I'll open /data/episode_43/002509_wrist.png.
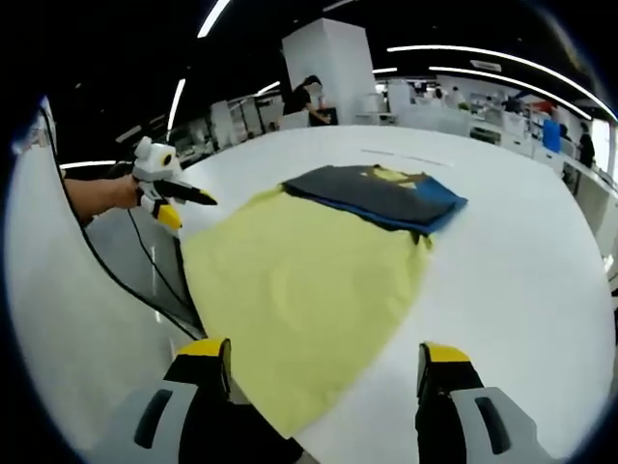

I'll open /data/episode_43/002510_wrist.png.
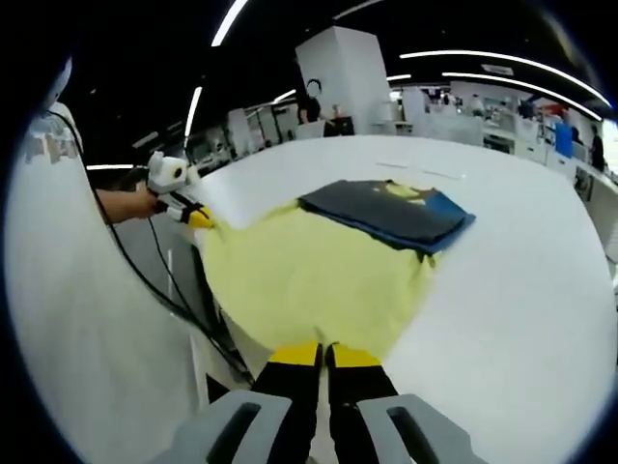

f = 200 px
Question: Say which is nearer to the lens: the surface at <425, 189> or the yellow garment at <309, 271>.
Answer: It looks like the yellow garment at <309, 271> is nearer.

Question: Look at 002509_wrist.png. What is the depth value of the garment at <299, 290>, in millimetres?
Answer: I'd say 200 millimetres.

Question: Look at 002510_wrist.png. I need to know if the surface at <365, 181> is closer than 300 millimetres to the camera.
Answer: no

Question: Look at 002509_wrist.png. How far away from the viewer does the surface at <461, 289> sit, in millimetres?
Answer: Close to 159 millimetres.

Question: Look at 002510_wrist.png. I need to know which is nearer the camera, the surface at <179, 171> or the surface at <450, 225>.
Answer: That would be the surface at <450, 225>.

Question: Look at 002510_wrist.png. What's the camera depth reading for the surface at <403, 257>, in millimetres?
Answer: Its depth is about 238 millimetres.

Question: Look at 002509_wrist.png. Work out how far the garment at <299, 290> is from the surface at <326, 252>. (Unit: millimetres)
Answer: Close to 58 millimetres.

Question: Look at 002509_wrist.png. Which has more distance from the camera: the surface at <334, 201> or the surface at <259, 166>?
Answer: Looks like the surface at <259, 166>.

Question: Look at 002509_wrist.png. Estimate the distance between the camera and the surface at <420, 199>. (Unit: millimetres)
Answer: The depth is 282 millimetres.

